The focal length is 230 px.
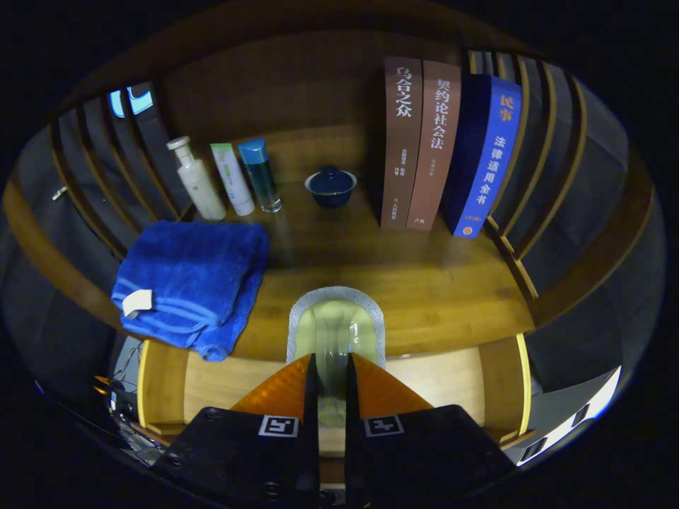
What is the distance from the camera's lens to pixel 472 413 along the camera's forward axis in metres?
0.205

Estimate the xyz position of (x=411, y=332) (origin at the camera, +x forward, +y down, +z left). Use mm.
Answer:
(217, 91, -75)

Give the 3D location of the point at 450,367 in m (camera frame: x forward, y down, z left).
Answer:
(0.269, 0.186, -0.163)

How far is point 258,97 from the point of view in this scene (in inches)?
10.54

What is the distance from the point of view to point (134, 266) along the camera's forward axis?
0.196 m

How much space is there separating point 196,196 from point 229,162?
8.4 centimetres

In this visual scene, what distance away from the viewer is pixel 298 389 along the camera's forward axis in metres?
0.089

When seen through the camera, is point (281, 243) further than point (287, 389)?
Yes

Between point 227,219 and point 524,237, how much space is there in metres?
0.453

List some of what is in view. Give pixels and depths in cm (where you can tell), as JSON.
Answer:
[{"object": "wooden countertop", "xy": [441, 290], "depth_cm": 24.9}, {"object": "pale pouch", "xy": [337, 329]}, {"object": "open drawer", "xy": [433, 382], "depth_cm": 25.7}, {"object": "folded blue towel", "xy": [187, 286], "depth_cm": 20.1}, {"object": "dark blue lidded cup", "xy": [332, 188], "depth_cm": 32.5}]

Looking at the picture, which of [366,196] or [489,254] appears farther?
[366,196]

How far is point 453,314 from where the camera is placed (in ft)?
0.739

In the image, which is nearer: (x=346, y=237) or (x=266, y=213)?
(x=346, y=237)

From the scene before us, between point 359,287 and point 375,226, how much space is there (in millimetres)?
116

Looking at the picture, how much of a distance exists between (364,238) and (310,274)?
0.094m

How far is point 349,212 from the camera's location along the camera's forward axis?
354mm

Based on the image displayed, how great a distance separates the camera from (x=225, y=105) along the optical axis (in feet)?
0.885

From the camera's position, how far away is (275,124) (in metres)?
0.316
